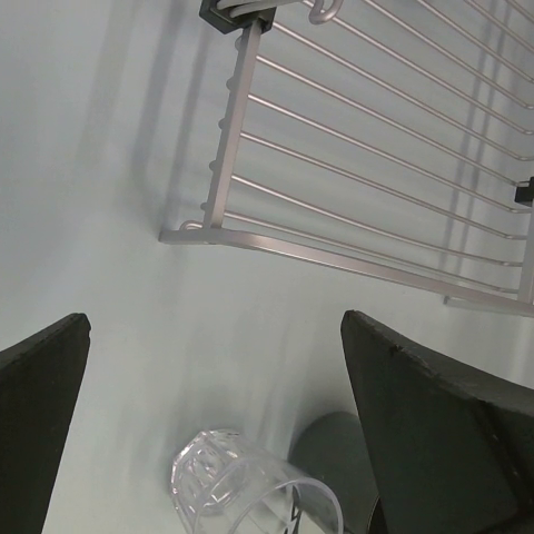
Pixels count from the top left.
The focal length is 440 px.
Input: how far is the hand from the cup at (231, 488) at the finger tips
I need it in millimetres.
Output: Around 158mm
Input: Give the along-axis distance from the fingertip plane to the rack at (424, 105). I need it in millimetres.
Output: Around 269mm
Input: Which way must you shift to be aligned with the rack at (424, 105): left or right?
Output: Right
